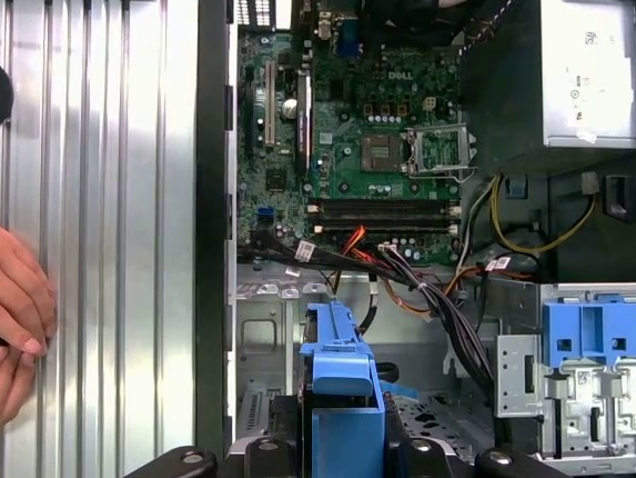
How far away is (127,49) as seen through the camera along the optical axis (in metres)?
0.47

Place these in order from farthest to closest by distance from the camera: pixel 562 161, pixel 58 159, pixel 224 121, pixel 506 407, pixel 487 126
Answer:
pixel 58 159 > pixel 487 126 > pixel 562 161 > pixel 506 407 > pixel 224 121

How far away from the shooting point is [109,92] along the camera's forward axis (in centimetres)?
46.2

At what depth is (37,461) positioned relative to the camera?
44.2cm

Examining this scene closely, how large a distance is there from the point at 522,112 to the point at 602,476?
288 mm

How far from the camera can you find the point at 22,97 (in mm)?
453

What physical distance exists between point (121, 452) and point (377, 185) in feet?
1.27

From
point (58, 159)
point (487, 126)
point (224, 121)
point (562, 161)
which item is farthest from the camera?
point (58, 159)

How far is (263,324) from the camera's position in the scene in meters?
0.47

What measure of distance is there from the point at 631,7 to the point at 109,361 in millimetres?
571

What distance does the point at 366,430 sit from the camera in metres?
0.12

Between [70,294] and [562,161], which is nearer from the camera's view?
[562,161]

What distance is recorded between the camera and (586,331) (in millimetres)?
325

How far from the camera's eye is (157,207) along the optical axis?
18.21 inches

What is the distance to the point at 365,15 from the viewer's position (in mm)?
386

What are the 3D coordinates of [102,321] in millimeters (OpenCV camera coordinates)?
(-227, 87, 457)

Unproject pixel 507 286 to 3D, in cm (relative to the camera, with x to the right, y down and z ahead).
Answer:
(15.9, 4.0, 37.1)

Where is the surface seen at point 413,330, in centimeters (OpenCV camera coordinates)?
(10.5, 10.1, 48.5)

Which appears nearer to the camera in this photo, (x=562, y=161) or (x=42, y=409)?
(x=562, y=161)

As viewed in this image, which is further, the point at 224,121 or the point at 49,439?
the point at 49,439

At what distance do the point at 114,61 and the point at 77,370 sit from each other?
1.078 ft

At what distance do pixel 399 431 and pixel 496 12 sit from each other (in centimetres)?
40.9

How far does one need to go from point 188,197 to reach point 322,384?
0.38 m
